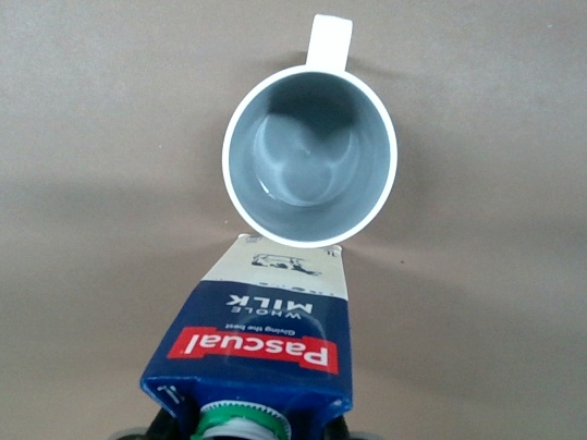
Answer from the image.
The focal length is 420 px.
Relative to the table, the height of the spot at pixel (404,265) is 0.0 cm.
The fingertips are 15.7 cm off the table.
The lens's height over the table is 29.5 cm.
